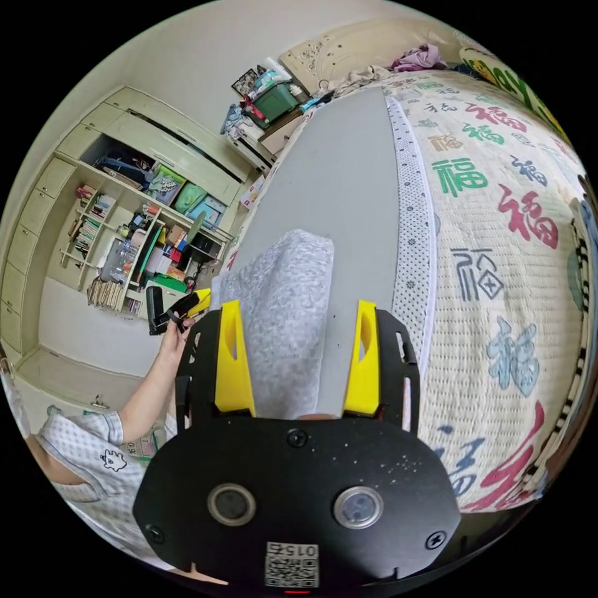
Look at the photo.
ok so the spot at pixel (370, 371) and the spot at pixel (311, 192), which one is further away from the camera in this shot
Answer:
The spot at pixel (311, 192).
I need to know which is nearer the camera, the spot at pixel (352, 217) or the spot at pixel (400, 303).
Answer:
The spot at pixel (400, 303) is in front.
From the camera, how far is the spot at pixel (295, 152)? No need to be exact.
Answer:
It's 62cm away.
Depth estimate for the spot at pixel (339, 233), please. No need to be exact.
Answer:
About 30cm.
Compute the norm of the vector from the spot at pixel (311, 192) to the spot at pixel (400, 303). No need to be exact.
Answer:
36cm or so.
